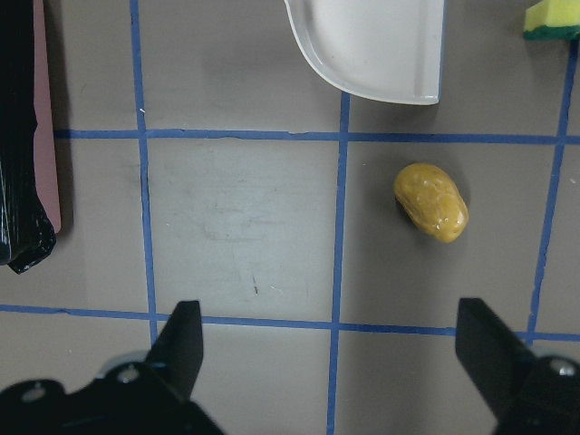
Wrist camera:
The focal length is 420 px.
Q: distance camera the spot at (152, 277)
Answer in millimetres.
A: 516 millimetres
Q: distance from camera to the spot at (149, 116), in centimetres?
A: 48.9 centimetres
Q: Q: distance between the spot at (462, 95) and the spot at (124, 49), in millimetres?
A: 386 millimetres
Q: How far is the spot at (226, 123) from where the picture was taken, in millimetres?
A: 483 millimetres
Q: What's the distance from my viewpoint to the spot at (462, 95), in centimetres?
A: 46.5 centimetres
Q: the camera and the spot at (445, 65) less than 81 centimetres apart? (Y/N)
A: Y
